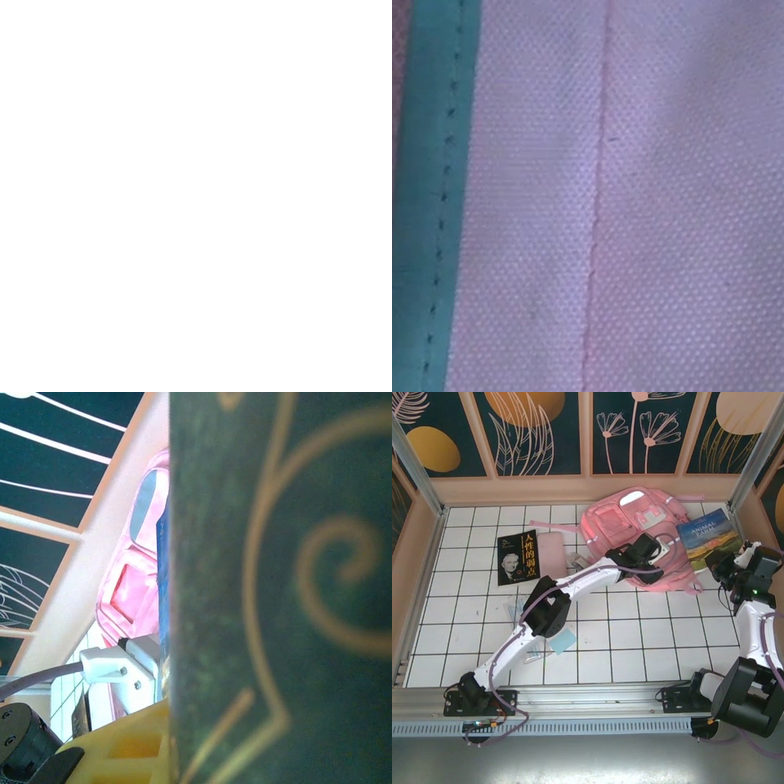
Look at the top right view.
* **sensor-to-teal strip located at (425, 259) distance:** 8.6 centimeters
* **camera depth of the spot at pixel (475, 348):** 8.5 centimeters
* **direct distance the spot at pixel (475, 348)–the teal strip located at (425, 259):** 1.3 centimeters
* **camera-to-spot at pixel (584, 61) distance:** 9.4 centimeters
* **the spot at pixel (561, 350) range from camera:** 8.7 centimeters
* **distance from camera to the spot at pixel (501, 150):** 9.0 centimeters
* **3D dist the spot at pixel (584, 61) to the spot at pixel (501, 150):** 1.7 centimeters
